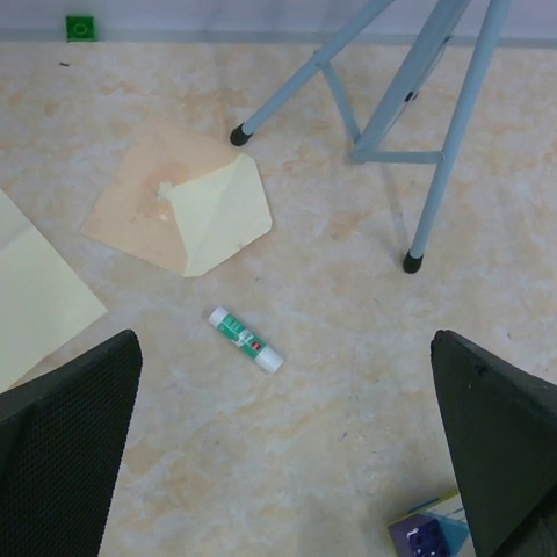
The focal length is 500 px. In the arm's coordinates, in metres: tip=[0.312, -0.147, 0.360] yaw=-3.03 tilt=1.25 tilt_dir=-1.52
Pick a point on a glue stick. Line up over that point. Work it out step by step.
Glue stick: pixel (222, 319)
Spot straight below the gripper: (212, 433)
Error right in the picture ≈ 0.002 m
Error up in the picture ≈ 0.103 m
Picture right, in the arm's axes = (cos(yaw), sin(yaw)) = (cos(-3.03), sin(-3.03)) = (-0.994, -0.111)
Picture up, in the arm's axes = (-sin(yaw), cos(yaw)) = (0.111, -0.994)
Move = error right × picture right + error up × picture up = 0.002 × (-0.994, -0.111) + 0.103 × (0.111, -0.994) = (0.009, -0.103) m
New position = tip + move = (0.312, -0.147) + (0.009, -0.103) = (0.321, -0.250) m
Length of the move = √(0.009² + (-0.103)²) = 0.103 m
Lined up before moving (within 0.02 m)? 0.103 ≥ 0.02, so no
